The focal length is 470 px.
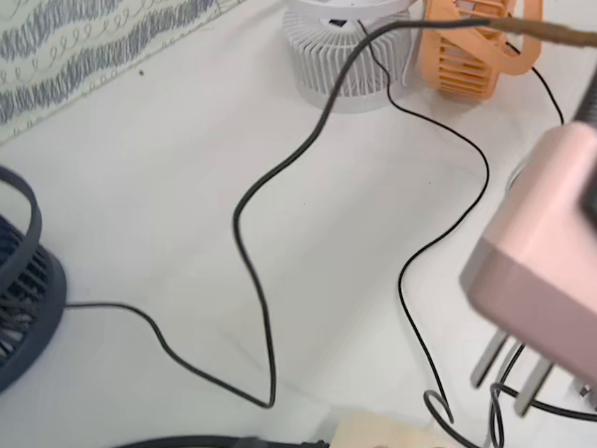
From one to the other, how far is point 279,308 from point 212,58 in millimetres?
314

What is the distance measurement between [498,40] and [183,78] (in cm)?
33.9

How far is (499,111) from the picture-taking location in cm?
43.9

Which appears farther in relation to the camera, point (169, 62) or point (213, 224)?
point (169, 62)

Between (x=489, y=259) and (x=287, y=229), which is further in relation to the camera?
(x=287, y=229)

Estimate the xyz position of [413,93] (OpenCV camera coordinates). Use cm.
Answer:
(12.0, -12.9, 47.8)

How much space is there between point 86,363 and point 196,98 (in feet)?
0.849

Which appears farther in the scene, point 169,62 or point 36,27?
point 169,62

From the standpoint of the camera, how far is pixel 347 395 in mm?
328

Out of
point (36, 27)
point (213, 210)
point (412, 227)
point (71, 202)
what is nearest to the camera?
point (412, 227)

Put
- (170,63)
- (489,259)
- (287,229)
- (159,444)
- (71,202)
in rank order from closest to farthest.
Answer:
(489,259)
(159,444)
(287,229)
(71,202)
(170,63)

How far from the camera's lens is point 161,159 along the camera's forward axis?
19.41 inches

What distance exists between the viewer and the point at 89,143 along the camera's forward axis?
52.5 centimetres

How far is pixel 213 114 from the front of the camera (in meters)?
0.516

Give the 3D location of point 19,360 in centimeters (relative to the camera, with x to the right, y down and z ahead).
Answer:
(-17.7, 8.4, 39.1)

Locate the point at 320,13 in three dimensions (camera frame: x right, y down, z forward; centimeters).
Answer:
(2.2, -17.7, 42.6)

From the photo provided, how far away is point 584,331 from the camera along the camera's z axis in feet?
0.263

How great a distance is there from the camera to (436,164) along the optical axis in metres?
0.419

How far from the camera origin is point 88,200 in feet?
1.579

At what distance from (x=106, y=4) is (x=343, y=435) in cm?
48.3

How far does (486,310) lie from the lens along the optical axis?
83mm

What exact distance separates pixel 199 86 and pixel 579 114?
490mm

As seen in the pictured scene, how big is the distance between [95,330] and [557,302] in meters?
0.378
